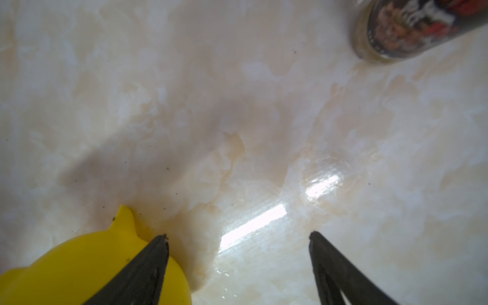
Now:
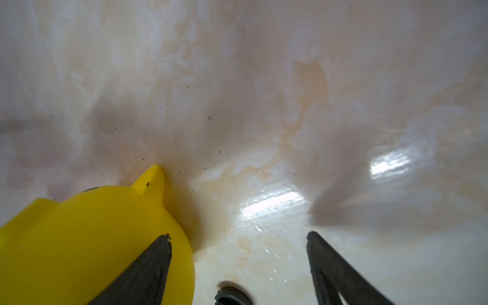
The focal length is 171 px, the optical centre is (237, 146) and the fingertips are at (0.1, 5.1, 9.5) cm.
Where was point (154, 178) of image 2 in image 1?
[120, 214]
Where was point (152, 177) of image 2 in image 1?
[119, 213]
